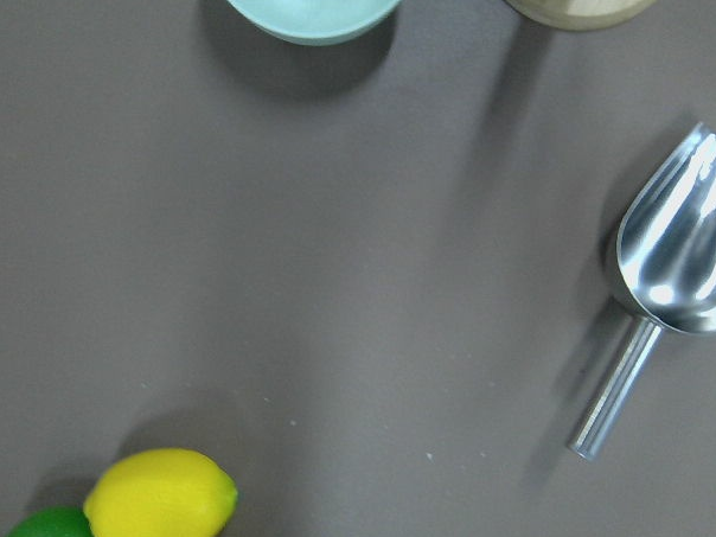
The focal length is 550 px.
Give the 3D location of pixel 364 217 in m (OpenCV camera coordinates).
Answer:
(0.005, -0.035, 0.380)

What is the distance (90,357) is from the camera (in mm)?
380

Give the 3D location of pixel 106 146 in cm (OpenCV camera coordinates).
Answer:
(-17.3, -8.4, 37.9)

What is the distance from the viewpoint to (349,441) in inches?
15.02

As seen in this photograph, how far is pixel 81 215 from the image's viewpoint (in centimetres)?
37.9

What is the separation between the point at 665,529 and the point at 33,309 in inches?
18.44

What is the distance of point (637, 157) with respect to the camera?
380 millimetres

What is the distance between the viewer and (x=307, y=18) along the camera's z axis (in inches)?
14.59

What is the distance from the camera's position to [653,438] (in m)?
0.382

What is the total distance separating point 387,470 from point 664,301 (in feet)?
0.713

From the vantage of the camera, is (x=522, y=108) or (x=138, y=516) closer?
(x=138, y=516)

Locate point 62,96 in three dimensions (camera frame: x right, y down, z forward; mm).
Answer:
(-204, -118, 379)

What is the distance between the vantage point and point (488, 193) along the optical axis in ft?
1.248

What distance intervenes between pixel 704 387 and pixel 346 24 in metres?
0.349

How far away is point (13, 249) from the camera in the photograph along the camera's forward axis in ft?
1.245

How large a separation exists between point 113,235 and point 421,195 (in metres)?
0.215

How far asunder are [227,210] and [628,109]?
0.287 meters

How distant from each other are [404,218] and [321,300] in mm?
81

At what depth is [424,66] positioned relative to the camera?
0.380 meters

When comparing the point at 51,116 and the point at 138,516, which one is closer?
the point at 138,516
